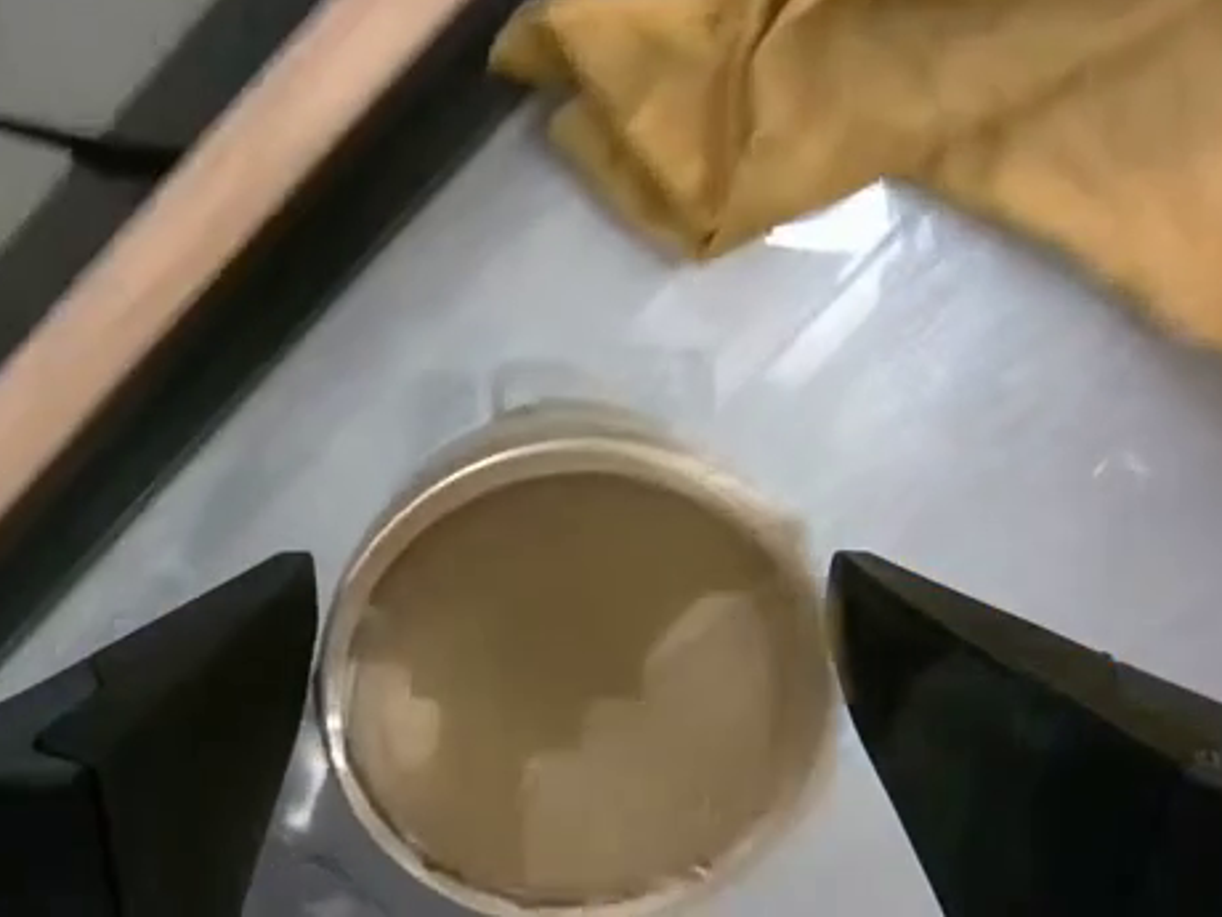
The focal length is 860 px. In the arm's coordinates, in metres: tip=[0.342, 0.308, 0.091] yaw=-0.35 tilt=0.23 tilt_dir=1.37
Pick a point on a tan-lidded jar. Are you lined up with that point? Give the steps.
Tan-lidded jar: at (572, 652)
Going straight down, the gripper lands at: (581, 596)
Offset right in the image ≈ -0.001 m
Offset up in the image ≈ -0.003 m
Image right, in the arm's axes = (cos(yaw), sin(yaw)) = (cos(-0.35), sin(-0.35)) = (0.939, -0.343)
Image up, in the arm's axes = (-sin(yaw), cos(yaw)) = (0.343, 0.939)
Move = offset right × image right + offset up × image up = -0.001 × (0.939, -0.343) + (-0.003) × (0.343, 0.939) = (-0.002, -0.002) m
New position = tip + move = (0.342, 0.308) + (-0.002, -0.002) = (0.340, 0.306) m
Distance to move = √((-0.002)² + (-0.002)²) = 0.003 m
Lined up (within 0.02 m)? 0.003 < 0.02, so yes
